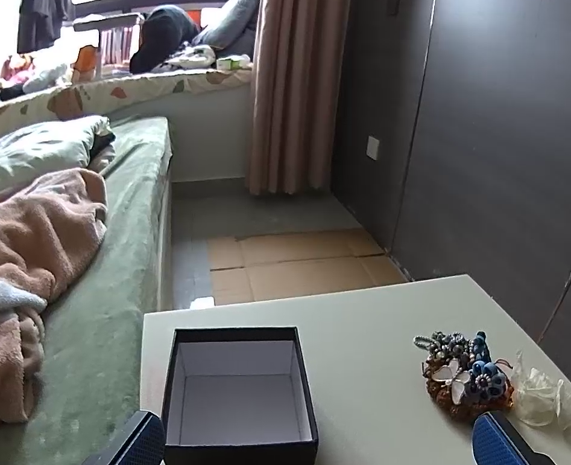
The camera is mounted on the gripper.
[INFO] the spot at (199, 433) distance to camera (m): 0.26
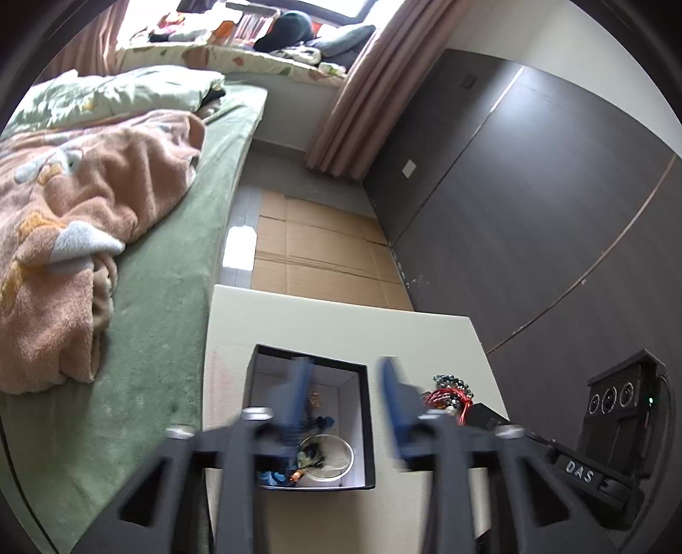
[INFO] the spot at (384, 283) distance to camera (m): 1.15
